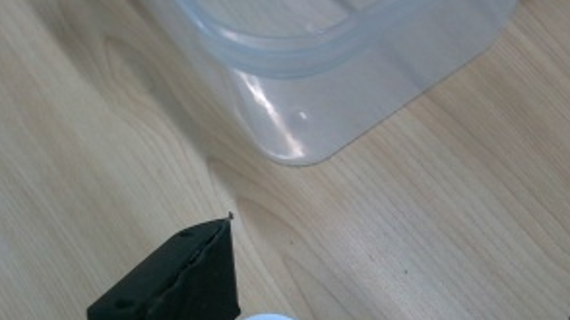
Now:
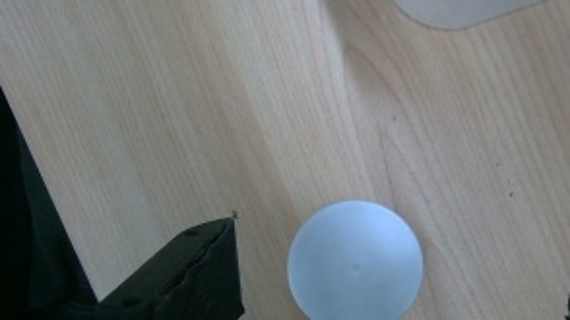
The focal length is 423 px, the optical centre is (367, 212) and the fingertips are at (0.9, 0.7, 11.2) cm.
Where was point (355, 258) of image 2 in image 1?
out of view
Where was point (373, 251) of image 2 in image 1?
out of view
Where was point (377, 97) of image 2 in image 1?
[273, 231]
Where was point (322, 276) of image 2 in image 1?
out of view
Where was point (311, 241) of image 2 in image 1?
out of view
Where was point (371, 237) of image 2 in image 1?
out of view
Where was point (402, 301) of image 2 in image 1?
out of view
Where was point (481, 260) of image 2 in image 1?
out of view
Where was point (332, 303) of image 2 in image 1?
out of view
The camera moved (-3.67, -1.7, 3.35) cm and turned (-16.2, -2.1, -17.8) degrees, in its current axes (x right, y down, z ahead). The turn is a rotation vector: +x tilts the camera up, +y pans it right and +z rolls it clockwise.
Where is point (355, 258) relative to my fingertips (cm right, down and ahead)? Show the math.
Same point in image 1: out of view, so can't triangulate
Estimated depth ~ 12.6 cm
Right of the camera = (x - centre x) * depth / focal length = (355 - 367) * 12.6 / 423 = -0.4 cm
Down from the camera = (y - centre y) * depth / focal length = (258 - 212) * 12.6 / 423 = 1.4 cm
Offset = (right, down, depth) - fingertips = (-0.4, 1.4, 12.6) - (0.9, 0.7, 11.2) = (-1.3, 0.7, 1.4) cm
Between the fingers? maybe
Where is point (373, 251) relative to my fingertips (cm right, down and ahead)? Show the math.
Same point in image 1: out of view, so can't triangulate
Estimated depth ~ 12.7 cm
Right of the camera = (x - centre x) * depth / focal length = (373 - 367) * 12.7 / 423 = 0.2 cm
Down from the camera = (y - centre y) * depth / focal length = (251 - 212) * 12.7 / 423 = 1.2 cm
Offset = (right, down, depth) - fingertips = (0.2, 1.2, 12.7) - (0.9, 0.7, 11.2) = (-0.7, 0.5, 1.5) cm
Between the fingers? maybe
